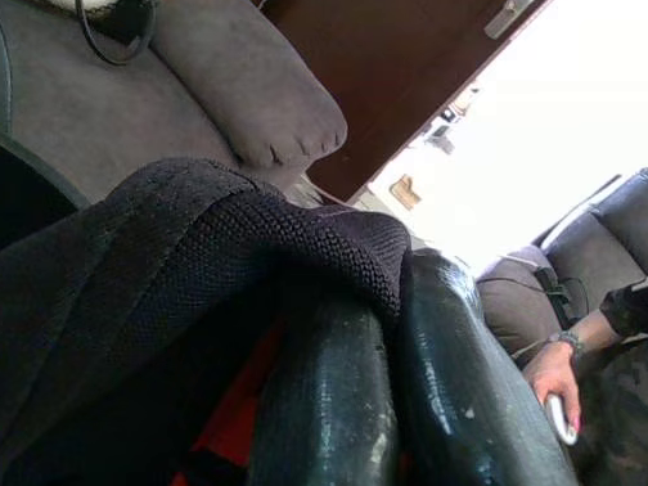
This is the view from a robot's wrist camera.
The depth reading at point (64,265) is 78mm.
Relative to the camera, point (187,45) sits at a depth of 828mm.
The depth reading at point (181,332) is 75mm.
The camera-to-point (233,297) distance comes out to 76mm.
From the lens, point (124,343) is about 73mm away.
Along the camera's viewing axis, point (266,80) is 877mm out.
